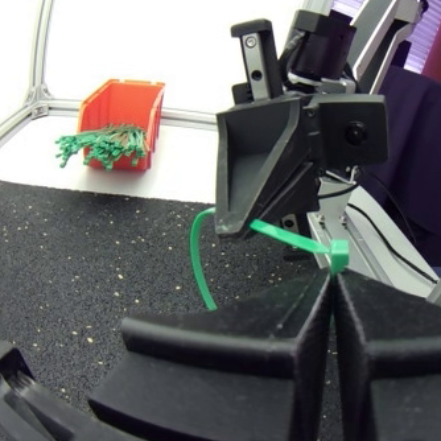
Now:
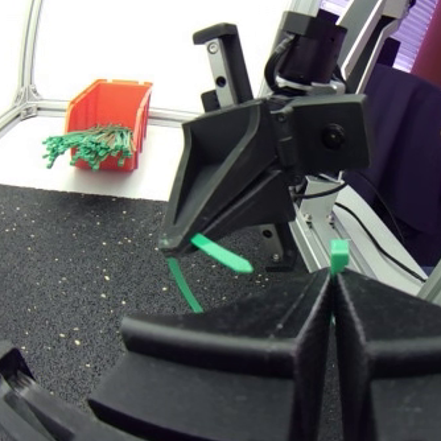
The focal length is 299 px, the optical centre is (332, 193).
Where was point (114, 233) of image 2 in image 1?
[127, 232]
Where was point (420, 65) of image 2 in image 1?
[431, 66]
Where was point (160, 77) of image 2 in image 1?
[173, 77]
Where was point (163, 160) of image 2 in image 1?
[174, 160]
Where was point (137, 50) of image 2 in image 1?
[150, 51]
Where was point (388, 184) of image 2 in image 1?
[400, 185]
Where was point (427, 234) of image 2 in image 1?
[438, 235]
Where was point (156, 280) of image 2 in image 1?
[169, 279]
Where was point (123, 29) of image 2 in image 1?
[135, 30]
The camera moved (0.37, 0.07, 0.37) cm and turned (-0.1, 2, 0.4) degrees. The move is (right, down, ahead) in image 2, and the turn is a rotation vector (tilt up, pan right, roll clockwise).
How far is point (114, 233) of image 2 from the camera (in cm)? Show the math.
Match in image 1: (127, 232)
Lens distortion: too large to triangulate
Depth ≈ 31.4 cm
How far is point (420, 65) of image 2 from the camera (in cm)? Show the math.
Match in image 1: (431, 66)
Lens distortion: too large to triangulate
Depth ≈ 218.6 cm
